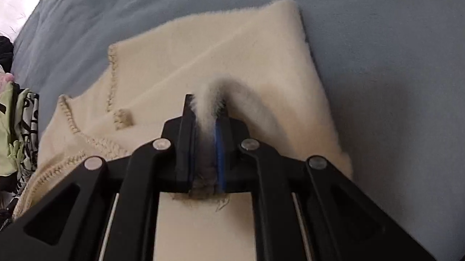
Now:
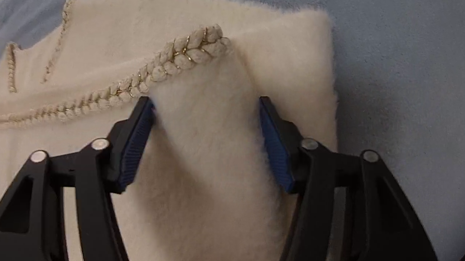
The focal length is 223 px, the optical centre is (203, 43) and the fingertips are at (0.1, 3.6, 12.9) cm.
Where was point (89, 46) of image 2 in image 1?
[142, 72]
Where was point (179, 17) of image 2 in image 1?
[200, 33]
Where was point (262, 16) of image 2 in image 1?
[253, 16]
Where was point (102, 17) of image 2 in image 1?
[145, 50]
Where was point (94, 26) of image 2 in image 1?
[141, 58]
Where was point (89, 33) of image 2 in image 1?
[138, 64]
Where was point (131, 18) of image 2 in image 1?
[167, 44]
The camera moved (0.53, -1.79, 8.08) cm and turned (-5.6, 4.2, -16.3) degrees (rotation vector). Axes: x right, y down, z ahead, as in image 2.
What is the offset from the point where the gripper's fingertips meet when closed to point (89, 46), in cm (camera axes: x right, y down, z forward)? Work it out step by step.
Match in image 1: (142, 72)
Lens distortion: too large to triangulate
Depth: about 19.2 cm
Right of the camera: about -10.8 cm
Down from the camera: about 0.3 cm
From the fingertips = (right, down, depth) - fingertips = (-10.8, 0.3, 19.2) - (0.1, 3.6, 12.9) = (-10.9, -3.3, 6.3) cm
If I closed now, would that point be between the fingertips? no
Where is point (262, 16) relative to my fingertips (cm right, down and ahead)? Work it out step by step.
Match in image 1: (253, 16)
Lens distortion: small
Without the rotation = (253, 16) rotated by (5.6, -4.2, 16.3) degrees = (245, 7)
Shift in x = 245 - 262 = -17 px
Pixels from centre = 245 - 203 = 42 px
Depth = (focal length * move right - pixels from centre * move ahead) / shift = (223 * 0.53 - 42 * 8.08) / (-17) = (118.19 - 339.36) / (-17) = -221.17 / (-17) = 13.0 cm
Right of the camera = (x - centre x) * depth / focal length = (262 - 203) * 13.0 / 223 = 3.4 cm
Down from the camera = (y - centre y) * depth / focal length = (16 - 43) * 13.0 / 223 = -1.6 cm
From the fingertips = (right, down, depth) - fingertips = (3.4, -1.6, 13.0) - (0.1, 3.6, 12.9) = (3.3, -5.2, 0.1) cm
If I closed now, would that point be between the fingertips? no
